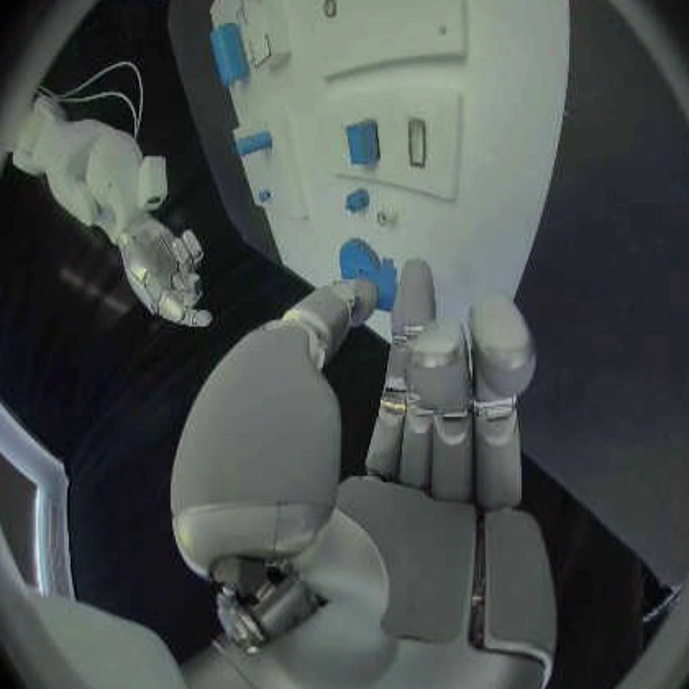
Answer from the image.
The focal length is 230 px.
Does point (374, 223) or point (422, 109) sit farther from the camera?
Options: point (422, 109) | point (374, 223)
point (374, 223)
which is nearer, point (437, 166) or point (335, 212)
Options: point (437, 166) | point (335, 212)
point (437, 166)
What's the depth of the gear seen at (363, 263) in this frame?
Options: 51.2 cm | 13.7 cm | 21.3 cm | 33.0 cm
21.3 cm
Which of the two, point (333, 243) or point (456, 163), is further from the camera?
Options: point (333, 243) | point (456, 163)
point (333, 243)
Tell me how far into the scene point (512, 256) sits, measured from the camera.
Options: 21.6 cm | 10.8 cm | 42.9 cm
10.8 cm
